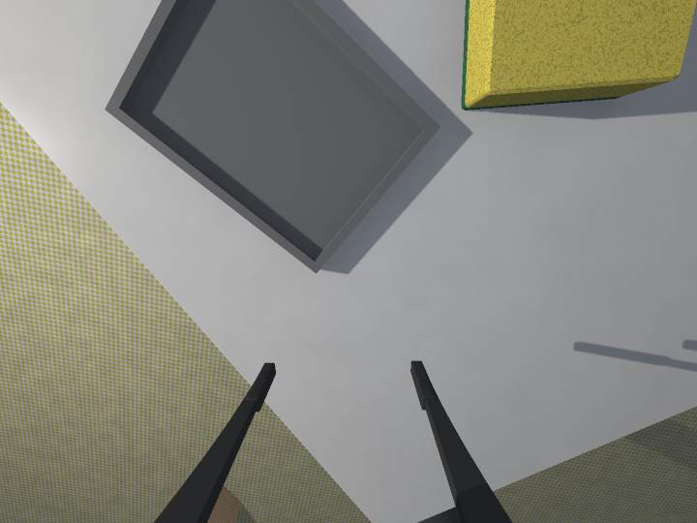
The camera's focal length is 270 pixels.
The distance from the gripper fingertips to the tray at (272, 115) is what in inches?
around 7.1 inches
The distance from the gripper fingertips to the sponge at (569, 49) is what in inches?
around 8.7 inches
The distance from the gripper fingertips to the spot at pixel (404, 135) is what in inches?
around 6.6 inches
